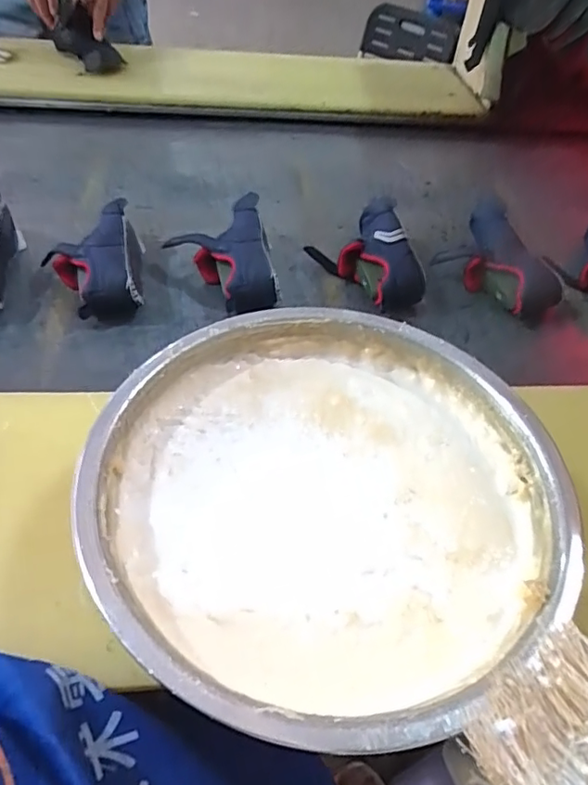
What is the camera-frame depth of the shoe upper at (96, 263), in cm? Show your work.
Edge pixels: (41, 266), (127, 202)
Physical span across the line of sight ≈ 13.3 cm
Apparent span = √((127 - 41)² + (266 - 202)²) = 107 px
Focal length ≈ 550 px
Distance = focal length × physical span / apparent span = 550 × 13.3 / 107 = 68.4 cm
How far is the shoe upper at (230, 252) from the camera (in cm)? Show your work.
Edge pixels: (163, 243), (275, 305)
Physical span across the line of sight ≈ 16.3 cm
Apparent span = √((275 - 163)² + (305 - 243)²) = 128 px
Distance = focal length × physical span / apparent span = 550 × 16.3 / 128 = 70.0 cm
